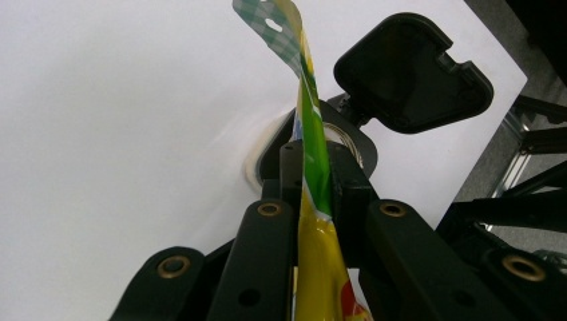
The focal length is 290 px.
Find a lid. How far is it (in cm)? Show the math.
Position in the image: (409, 74)
Endpoints: (366, 36), (450, 123)
Size in the image = sqrt((450 - 366)**2 + (123 - 36)**2) = 121 px
Physical size ~ 7.1 cm
Depth = focal length * physical size / size in the image = 290 * 7.1 / 121 = 17.0 cm
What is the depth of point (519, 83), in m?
0.37
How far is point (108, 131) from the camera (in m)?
0.24
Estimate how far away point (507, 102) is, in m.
0.36
